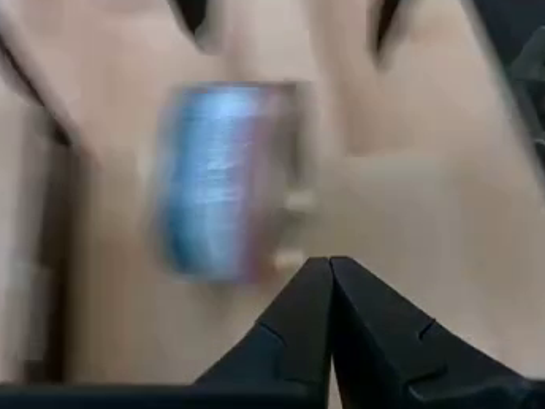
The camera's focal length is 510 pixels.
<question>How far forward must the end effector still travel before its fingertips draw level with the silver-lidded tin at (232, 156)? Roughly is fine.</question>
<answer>69 millimetres</answer>
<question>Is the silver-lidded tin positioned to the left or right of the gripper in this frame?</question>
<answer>Left</answer>
